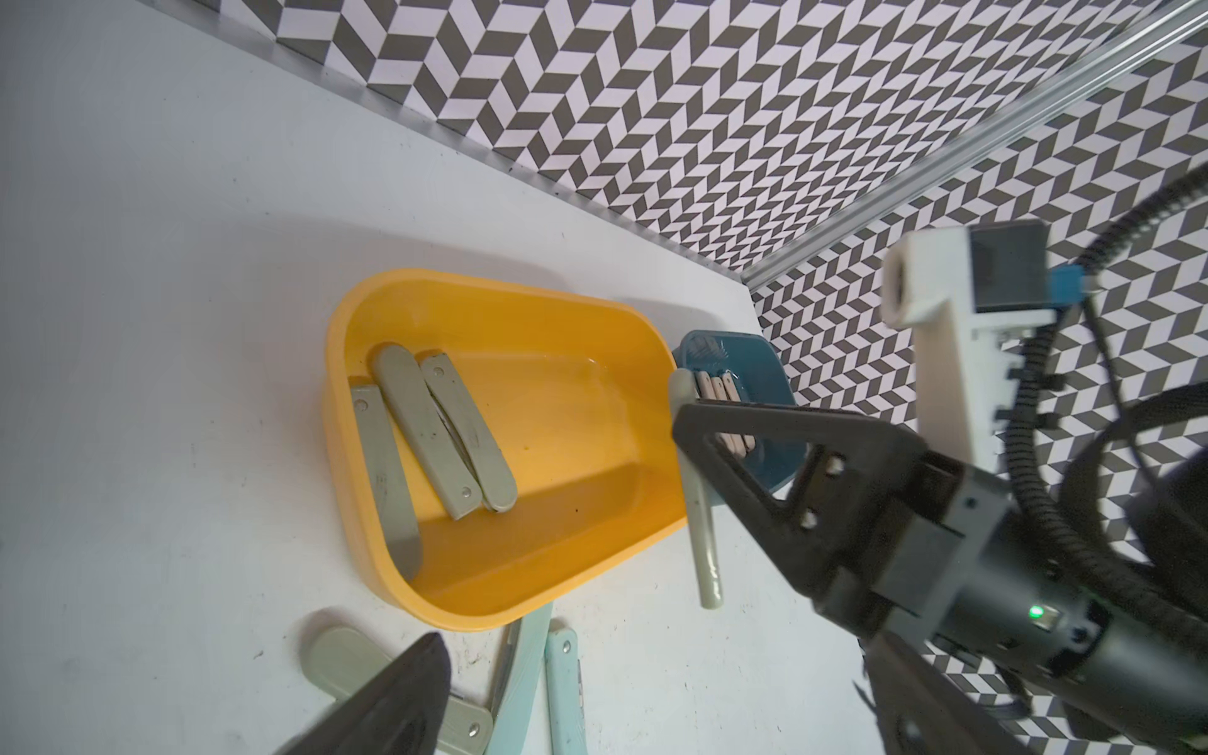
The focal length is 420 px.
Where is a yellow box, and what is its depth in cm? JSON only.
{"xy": [564, 363], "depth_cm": 36.7}
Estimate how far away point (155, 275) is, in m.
0.194
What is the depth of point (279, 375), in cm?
21.6
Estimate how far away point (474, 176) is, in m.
0.353
